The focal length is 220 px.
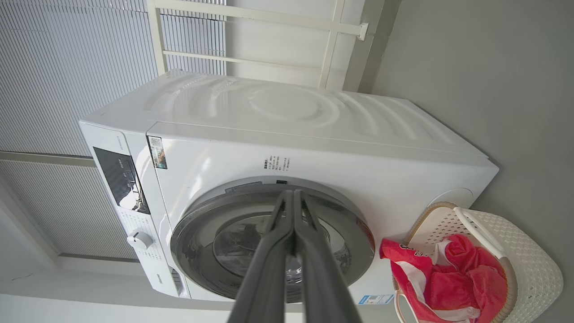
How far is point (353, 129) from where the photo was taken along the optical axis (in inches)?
19.46

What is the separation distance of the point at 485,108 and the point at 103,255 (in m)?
2.705

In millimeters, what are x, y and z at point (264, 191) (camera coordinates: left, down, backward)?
(38, 56, -399)

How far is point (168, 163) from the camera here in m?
0.418

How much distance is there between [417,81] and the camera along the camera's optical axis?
0.741 meters

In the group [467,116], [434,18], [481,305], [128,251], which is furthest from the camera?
[128,251]

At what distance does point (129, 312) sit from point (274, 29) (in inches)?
86.92

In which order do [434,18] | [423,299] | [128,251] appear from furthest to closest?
[128,251]
[434,18]
[423,299]

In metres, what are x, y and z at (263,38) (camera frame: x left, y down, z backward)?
(0.110, -0.619, -1.112)

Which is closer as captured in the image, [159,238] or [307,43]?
[159,238]

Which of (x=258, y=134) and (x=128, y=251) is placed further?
(x=128, y=251)

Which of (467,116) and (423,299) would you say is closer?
(423,299)

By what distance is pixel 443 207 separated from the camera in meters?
0.434

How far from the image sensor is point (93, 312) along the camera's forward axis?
5.222 feet

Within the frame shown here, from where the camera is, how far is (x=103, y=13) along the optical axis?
1012 mm

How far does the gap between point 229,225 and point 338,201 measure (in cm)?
26.0

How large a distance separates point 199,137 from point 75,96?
1.360 m

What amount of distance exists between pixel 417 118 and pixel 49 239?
110.37 inches

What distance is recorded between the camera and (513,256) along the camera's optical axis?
31.3 cm

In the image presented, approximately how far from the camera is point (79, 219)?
1684 mm

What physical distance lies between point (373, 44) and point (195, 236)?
3.339 feet

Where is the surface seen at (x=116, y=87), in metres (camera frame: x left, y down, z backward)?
(0.933, -0.402, -1.192)

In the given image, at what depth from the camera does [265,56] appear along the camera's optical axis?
3.806 ft
